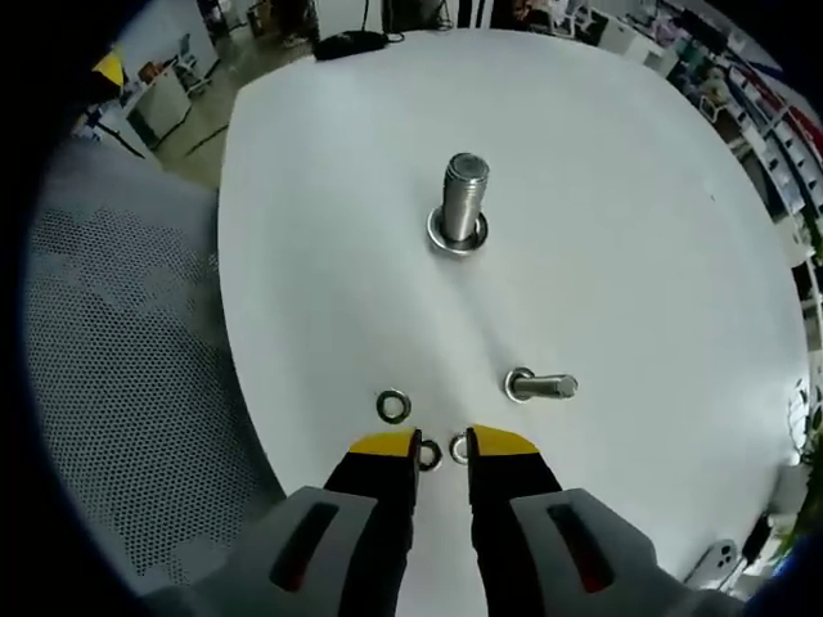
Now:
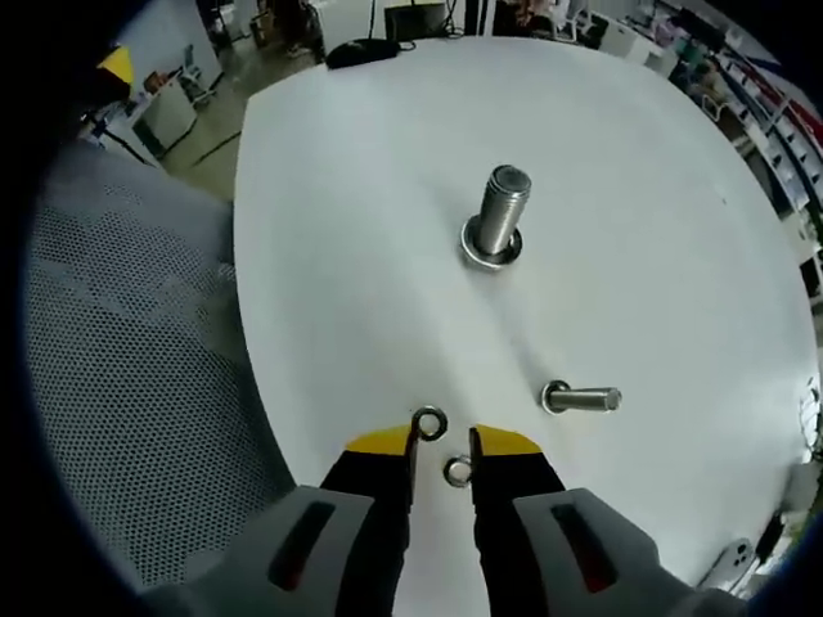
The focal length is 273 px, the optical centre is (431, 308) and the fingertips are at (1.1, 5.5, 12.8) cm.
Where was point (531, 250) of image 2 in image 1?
[499, 237]
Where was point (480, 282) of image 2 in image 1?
[447, 268]
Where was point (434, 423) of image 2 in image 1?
[398, 406]
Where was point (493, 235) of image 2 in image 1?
[457, 222]
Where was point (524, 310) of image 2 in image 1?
[490, 297]
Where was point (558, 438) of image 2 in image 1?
[525, 427]
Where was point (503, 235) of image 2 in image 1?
[467, 222]
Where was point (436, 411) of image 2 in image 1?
[399, 395]
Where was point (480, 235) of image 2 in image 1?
[445, 223]
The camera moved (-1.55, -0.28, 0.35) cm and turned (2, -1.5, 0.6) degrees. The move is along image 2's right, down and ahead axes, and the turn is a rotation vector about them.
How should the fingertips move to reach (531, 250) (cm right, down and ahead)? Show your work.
Same point in image 1: (499, 237)
Lens distortion: too large to triangulate
Depth by eye ≈ 16.8 cm
Right of the camera ≈ 6.6 cm
Down from the camera ≈ -3.8 cm
Offset = (right, down, depth) − fingertips = (6.6, -3.8, 16.8) − (1.1, 5.5, 12.8) = (5.5, -9.3, 4.0) cm
Would closing now pinch that exact spot? no
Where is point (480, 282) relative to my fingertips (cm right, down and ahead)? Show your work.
Same point in image 1: (447, 268)
Lens distortion: small
Without the rotation = (447, 268) rotated by (-2, 1.5, -0.6) degrees = (454, 277)
Parallax in x = 454 − 480 = -26 px
Pixels from centre = 454 − 431 = 23 px
Depth = (focal length × move right − pixels from centre × move ahead) ÷ parallax = (273 × (-1.55) − 23 × 0.35) ÷ (-26) = (-423.15 − 8.05) ÷ (-26) = -431.2 ÷ (-26) = 16.6 cm
Right of the camera = (x − centre x) × depth ÷ focal length = (480 − 431) × 16.6 ÷ 273 = 3.0 cm
Down from the camera = (y − centre y) × depth ÷ focal length = (282 − 308) × 16.6 ÷ 273 = -1.6 cm
Offset = (right, down, depth) − fingertips = (3.0, -1.6, 16.6) − (1.1, 5.5, 12.8) = (1.9, -7.1, 3.8) cm
Would closing now pinch that exact spot? no
